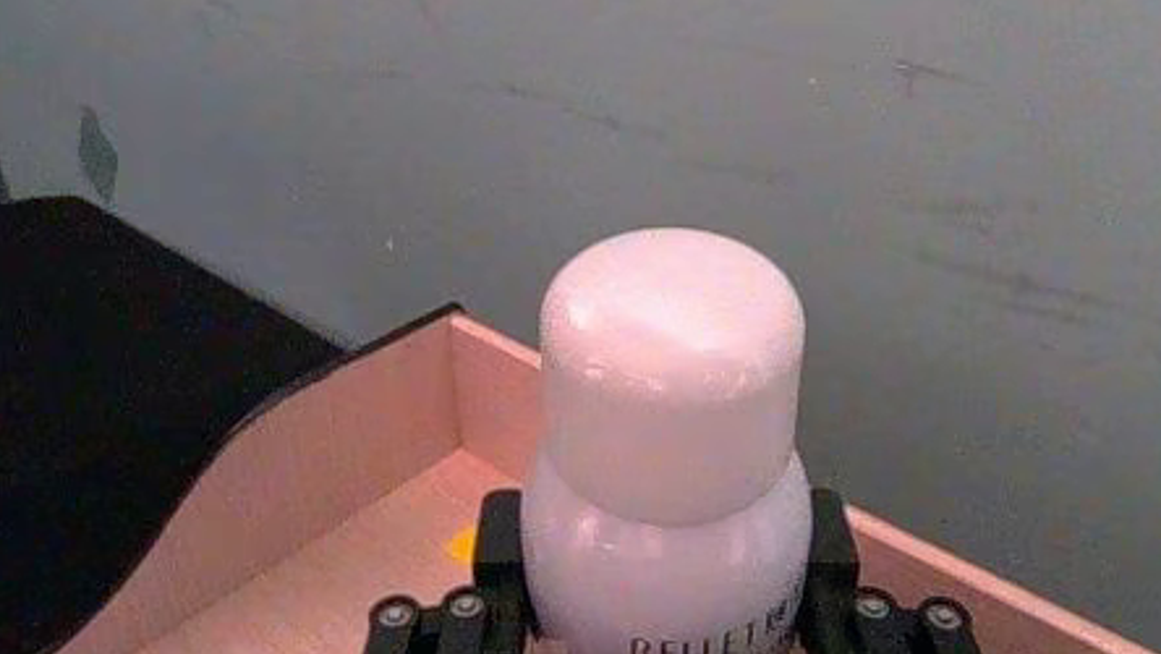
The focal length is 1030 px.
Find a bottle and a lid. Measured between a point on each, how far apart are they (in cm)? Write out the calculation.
Bottle: pixel (662, 498), depth ≈ 12.6 cm
Lid: pixel (668, 328), depth ≈ 12.2 cm
Gap across the image ≈ 2.2 cm
Depth gap = 12.6 − 12.2 = 0.4 cm
Total distance = √(gap across the image² + depth gap²) = √(2.2² + 0.4²) = 2.2 cm
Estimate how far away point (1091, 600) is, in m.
0.330
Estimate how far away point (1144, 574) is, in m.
0.315
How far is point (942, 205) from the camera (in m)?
0.317
